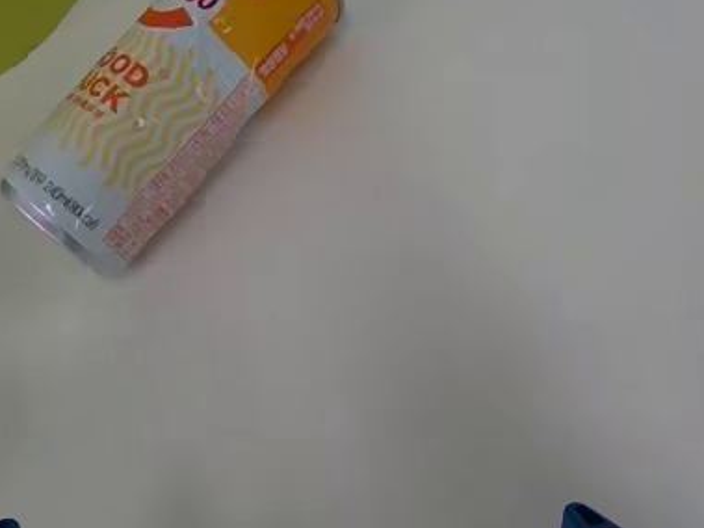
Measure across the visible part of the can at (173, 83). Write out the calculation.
Real size ~ 5.0 cm
Edge pixels: (120, 38), (235, 136)
Size in the image = sqrt((235 - 120)**2 + (136 - 38)**2) = 151 px
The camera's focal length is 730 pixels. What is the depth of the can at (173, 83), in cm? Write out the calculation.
Depth = focal length * real size / size in the image = 730 * 5.0 / 151 = 24.2 cm
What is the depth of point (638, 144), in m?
0.227
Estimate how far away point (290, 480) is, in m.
0.224
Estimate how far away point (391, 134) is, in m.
0.258
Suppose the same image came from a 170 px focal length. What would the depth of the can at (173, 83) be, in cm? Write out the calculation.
Depth = focal length * real size / size in the image = 170 * 5.0 / 151 = 5.6 cm
